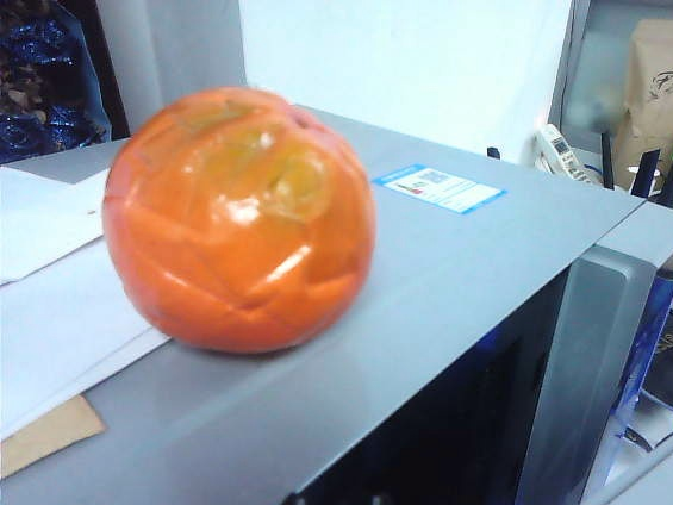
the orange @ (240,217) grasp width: 7.5 centimeters
